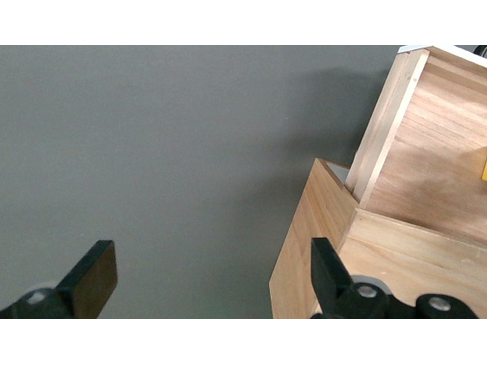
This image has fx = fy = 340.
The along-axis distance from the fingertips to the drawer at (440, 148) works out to 11.3 inches.
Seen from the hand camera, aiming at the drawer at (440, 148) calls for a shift up.
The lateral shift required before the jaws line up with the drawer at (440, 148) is 11.2 inches right.
